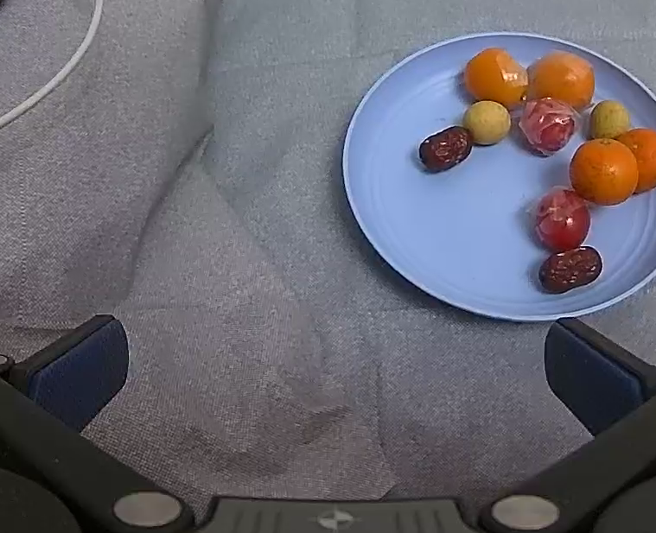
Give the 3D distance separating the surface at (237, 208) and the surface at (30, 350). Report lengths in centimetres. 17.5 cm
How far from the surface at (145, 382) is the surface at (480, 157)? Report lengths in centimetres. 23.0 cm
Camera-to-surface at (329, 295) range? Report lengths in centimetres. 34.3 cm
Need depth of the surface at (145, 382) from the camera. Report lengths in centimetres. 25.4 cm
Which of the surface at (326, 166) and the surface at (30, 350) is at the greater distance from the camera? The surface at (326, 166)
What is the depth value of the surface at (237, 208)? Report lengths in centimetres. 37.8 cm
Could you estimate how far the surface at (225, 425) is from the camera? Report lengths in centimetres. 26.0 cm
